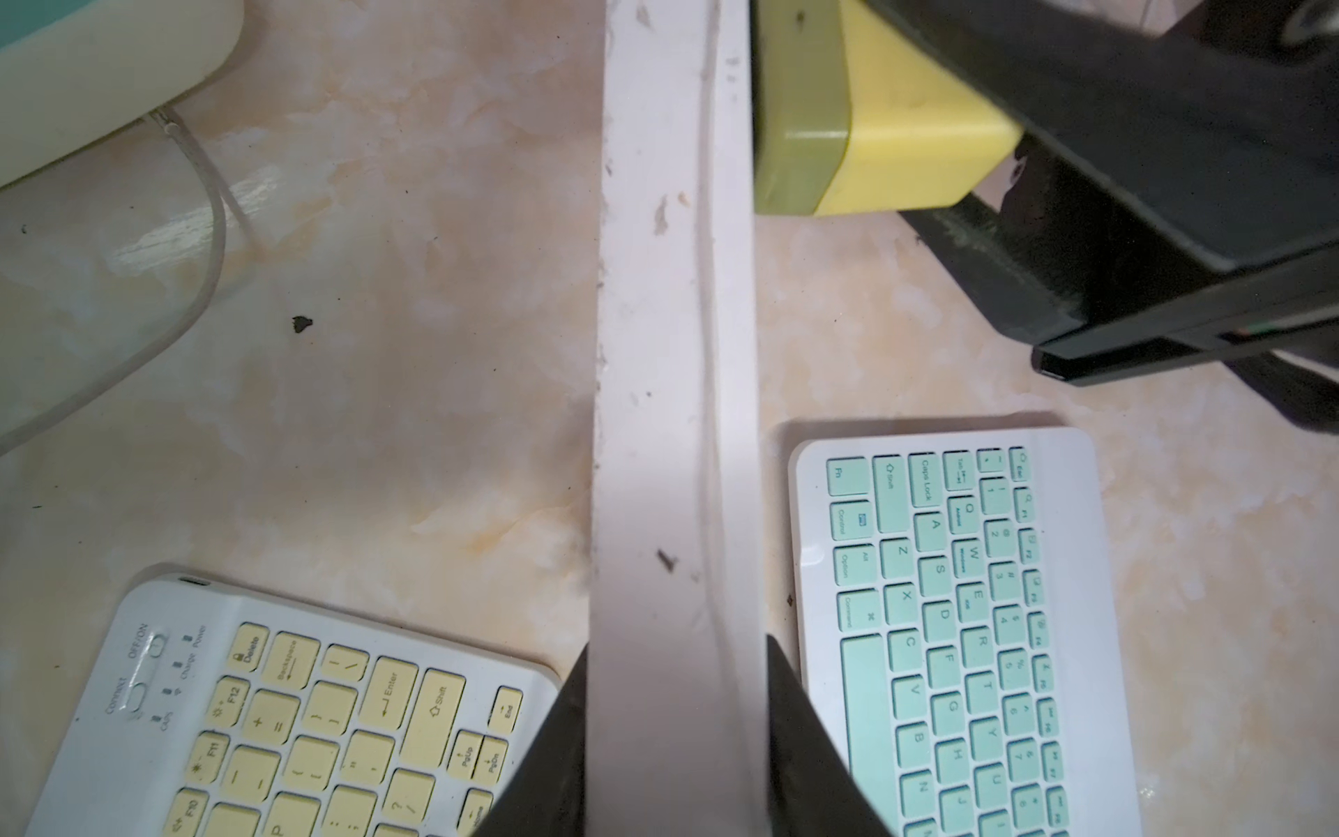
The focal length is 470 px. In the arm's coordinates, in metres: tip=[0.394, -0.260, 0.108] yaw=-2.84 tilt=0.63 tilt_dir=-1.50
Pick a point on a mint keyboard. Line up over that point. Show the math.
Mint keyboard: pixel (936, 542)
Spot straight below the gripper: (675, 666)
Gap right in the image ≈ 0.126 m
Gap up in the image ≈ 0.010 m
Image right, in the arm's axes = (cos(yaw), sin(yaw)) = (cos(-2.84), sin(-2.84)) = (-0.955, -0.297)
Image up, in the arm's axes = (-sin(yaw), cos(yaw)) = (0.297, -0.955)
Move = gap right · image right + gap up · image up = 0.126 · (-0.955, -0.297) + 0.010 · (0.297, -0.955) = (-0.117, -0.047) m
Target = tip + move = (0.394, -0.260) + (-0.117, -0.047) = (0.277, -0.307) m
Distance to move = √((-0.117)² + (-0.047)²) = 0.126 m
Lined up already (within 0.02 m)? 0.126 ≥ 0.02, so no
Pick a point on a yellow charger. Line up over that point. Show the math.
Yellow charger: pixel (876, 134)
Spot straight below the gripper: (675, 666)
Gap right in the image ≈ 0.029 m
Gap up in the image ≈ 0.089 m
Image right, in the arm's axes = (cos(yaw), sin(yaw)) = (cos(-2.84), sin(-2.84)) = (-0.955, -0.297)
Image up, in the arm's axes = (-sin(yaw), cos(yaw)) = (0.297, -0.955)
Move = gap right · image right + gap up · image up = 0.029 · (-0.955, -0.297) + 0.089 · (0.297, -0.955) = (-0.001, -0.094) m
Target = tip + move = (0.394, -0.260) + (-0.001, -0.094) = (0.393, -0.354) m
Distance to move = √((-0.001)² + (-0.094)²) = 0.094 m
Lined up already (within 0.02 m)? 0.094 ≥ 0.02, so no
